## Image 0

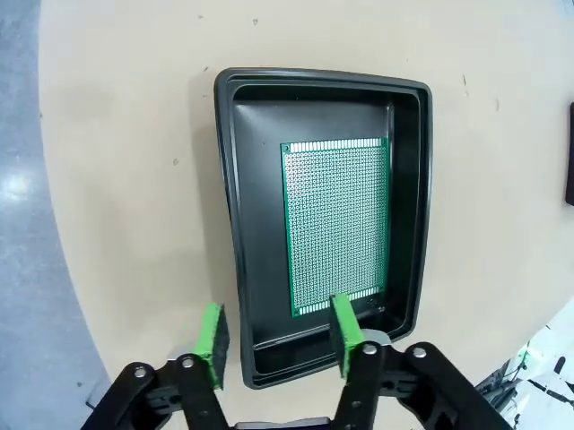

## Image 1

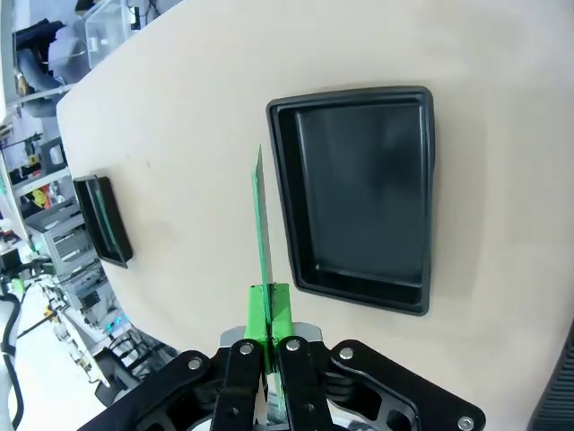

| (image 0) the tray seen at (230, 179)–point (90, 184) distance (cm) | 8.0 |
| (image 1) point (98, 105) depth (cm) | 46.5 |
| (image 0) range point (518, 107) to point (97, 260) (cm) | 40.7 |
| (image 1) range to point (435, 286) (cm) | 27.4 |
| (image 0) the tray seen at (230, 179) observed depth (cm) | 14.5 |
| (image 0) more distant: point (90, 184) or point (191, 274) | point (191, 274) |
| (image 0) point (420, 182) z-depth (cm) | 20.1 |
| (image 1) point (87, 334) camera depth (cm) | 227.4 |
